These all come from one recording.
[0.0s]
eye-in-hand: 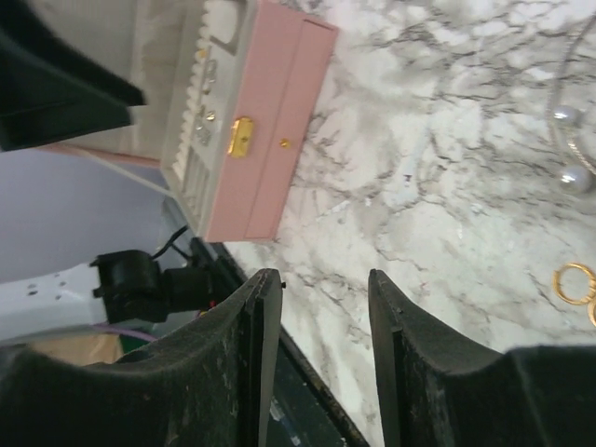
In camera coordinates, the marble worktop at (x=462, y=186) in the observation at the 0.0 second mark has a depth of 25 cm.
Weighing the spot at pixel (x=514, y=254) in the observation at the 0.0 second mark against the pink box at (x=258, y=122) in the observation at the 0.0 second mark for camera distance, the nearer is the spot at pixel (x=514, y=254) in the observation at the 0.0 second mark.
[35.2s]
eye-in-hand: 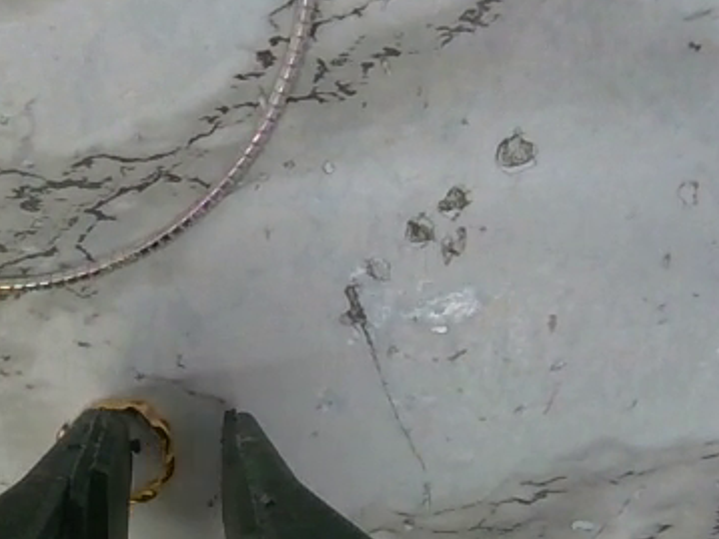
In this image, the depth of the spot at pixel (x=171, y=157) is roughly 14 cm.
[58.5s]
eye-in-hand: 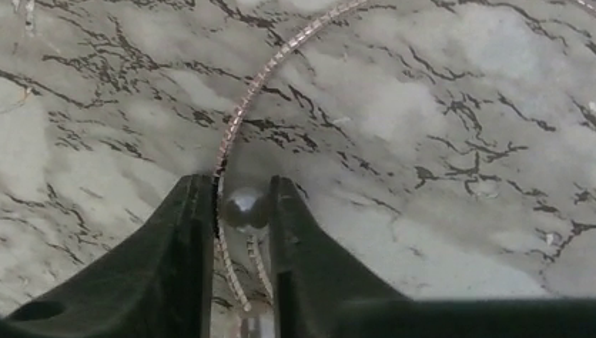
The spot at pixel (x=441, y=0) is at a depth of 13 cm.
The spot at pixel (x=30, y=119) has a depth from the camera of 14 cm.
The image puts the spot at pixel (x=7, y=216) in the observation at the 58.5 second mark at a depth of 16 cm.
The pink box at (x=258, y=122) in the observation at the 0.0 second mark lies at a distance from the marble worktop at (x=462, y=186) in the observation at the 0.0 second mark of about 20 cm.
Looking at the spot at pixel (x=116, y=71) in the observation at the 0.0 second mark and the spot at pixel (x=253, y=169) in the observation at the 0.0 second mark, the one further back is the spot at pixel (x=116, y=71) in the observation at the 0.0 second mark.
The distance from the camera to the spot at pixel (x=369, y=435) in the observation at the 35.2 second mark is 15 cm.
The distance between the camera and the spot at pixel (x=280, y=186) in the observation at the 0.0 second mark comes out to 42 cm.
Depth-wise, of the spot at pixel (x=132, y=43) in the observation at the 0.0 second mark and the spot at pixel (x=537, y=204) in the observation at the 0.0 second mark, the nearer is the spot at pixel (x=537, y=204) in the observation at the 0.0 second mark.
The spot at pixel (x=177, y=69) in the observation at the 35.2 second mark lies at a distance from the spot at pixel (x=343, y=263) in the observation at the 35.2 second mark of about 4 cm.
